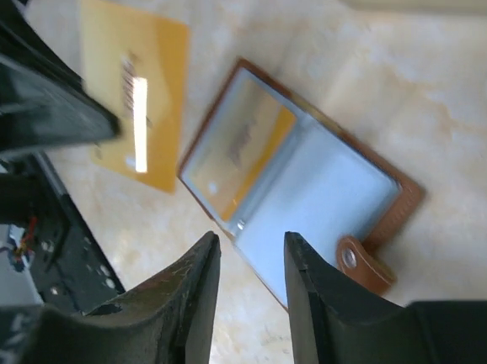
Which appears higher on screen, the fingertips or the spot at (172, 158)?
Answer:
In the 2D image, the spot at (172, 158) appears higher than the fingertips.
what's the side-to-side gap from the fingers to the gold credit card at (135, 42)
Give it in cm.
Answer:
5.0 cm left, more or less.
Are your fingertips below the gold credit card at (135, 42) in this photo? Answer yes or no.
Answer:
Yes.
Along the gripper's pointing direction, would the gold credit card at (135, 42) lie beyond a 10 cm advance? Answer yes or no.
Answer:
no
